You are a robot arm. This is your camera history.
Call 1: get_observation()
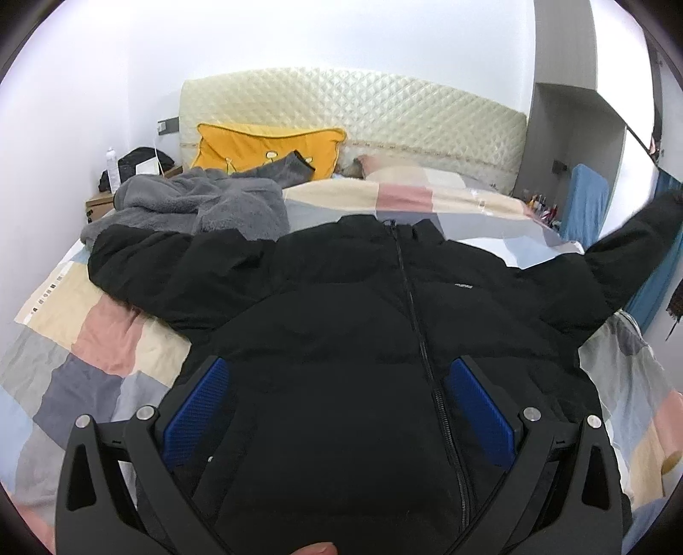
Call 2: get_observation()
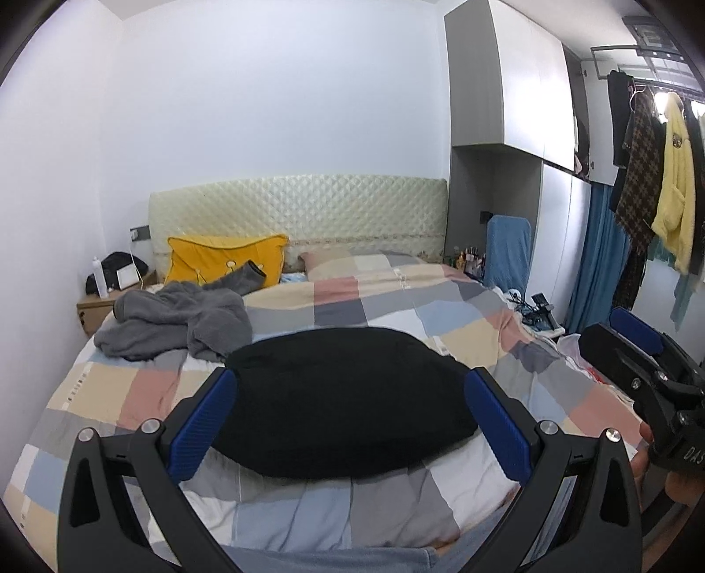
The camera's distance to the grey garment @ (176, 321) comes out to 76 cm.
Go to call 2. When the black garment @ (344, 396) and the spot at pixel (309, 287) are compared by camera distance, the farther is the spot at pixel (309, 287).
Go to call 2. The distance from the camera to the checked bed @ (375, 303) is 102 cm.
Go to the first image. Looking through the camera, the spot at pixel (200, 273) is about 33 cm away.
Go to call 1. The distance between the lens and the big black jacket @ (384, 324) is 32 cm.
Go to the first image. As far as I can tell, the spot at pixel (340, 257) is 43 cm from the camera.
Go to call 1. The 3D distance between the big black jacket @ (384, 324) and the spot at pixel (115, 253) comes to 53 cm.
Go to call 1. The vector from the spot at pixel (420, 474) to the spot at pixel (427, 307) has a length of 23 cm.
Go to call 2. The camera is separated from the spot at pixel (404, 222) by 151 cm.
